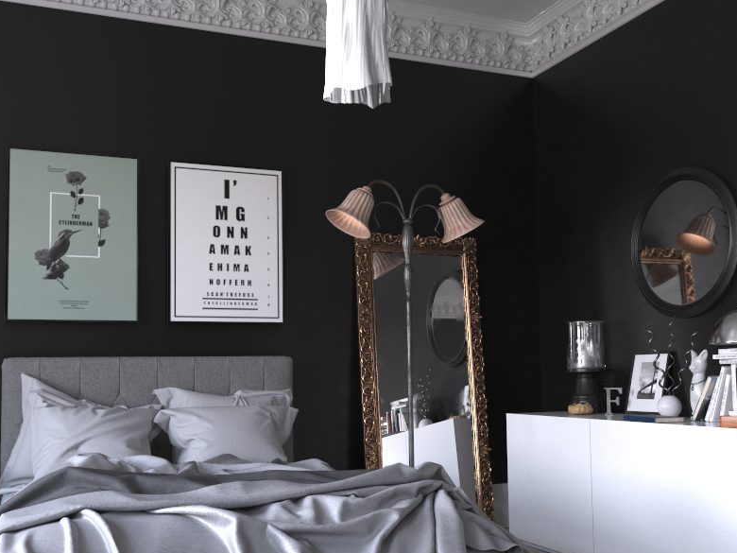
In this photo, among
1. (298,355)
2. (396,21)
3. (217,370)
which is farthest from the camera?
(396,21)

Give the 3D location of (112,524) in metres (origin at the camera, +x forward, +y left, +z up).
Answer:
(2.89, 0.89, -0.86)

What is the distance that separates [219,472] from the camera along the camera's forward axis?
155 inches

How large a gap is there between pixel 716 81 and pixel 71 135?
156 inches

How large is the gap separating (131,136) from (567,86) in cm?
320

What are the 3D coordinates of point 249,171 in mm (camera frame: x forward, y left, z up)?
(5763, 809, 713)

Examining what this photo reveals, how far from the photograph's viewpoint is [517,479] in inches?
221

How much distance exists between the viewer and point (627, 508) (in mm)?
4572

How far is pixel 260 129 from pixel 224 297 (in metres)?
1.21

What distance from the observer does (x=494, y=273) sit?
6.47 metres

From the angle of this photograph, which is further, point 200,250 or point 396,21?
point 396,21

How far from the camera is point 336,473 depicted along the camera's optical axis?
3.69 m

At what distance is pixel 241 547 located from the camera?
9.20 feet

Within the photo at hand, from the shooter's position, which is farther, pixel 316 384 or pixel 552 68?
pixel 552 68

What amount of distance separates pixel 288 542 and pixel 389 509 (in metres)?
0.42

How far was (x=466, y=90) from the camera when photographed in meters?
6.56

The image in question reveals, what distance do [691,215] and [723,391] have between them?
3.92 feet

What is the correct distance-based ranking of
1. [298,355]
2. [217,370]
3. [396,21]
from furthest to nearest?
[396,21], [298,355], [217,370]

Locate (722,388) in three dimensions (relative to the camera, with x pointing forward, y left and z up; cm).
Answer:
(440, -187, -59)

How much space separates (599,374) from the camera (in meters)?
5.87

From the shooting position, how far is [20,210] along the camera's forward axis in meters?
5.17

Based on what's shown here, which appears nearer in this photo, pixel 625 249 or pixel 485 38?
pixel 625 249

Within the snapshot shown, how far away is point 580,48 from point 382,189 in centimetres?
178
